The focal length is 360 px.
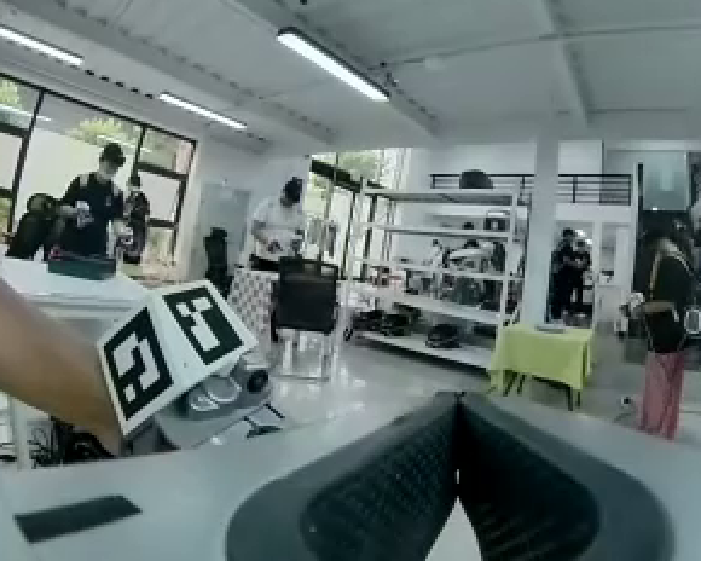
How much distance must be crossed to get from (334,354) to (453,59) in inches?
119.96

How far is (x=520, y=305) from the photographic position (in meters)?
3.633

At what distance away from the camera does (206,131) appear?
217.37 inches

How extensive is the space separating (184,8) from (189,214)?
11.190 ft

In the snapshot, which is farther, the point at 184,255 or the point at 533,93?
the point at 184,255

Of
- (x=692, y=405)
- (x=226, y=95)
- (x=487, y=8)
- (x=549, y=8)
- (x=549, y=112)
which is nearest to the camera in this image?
(x=549, y=8)

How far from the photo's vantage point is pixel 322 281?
3.032 metres

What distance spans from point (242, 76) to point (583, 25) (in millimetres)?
3551

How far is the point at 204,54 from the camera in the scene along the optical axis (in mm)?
3445

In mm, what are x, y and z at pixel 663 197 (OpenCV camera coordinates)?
(4307, -1040, 3772)

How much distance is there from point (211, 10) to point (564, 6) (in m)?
2.792

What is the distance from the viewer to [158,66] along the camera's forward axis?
11.745 ft

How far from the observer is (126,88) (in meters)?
4.703

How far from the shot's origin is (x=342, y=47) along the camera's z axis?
290.6 cm

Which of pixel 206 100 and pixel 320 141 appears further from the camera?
pixel 320 141

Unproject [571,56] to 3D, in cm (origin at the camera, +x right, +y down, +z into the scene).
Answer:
(166.0, -174.3, 214.1)

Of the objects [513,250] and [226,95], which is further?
[226,95]

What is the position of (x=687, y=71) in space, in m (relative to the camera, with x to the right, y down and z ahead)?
(2.565, -1.592, 1.738)

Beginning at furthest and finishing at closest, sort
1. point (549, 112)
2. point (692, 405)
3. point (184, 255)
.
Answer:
point (184, 255) → point (549, 112) → point (692, 405)

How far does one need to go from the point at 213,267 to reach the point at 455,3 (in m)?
4.786

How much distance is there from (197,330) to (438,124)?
14.695ft

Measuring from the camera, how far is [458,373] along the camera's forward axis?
3.378 m

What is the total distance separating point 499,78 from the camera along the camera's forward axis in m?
2.787
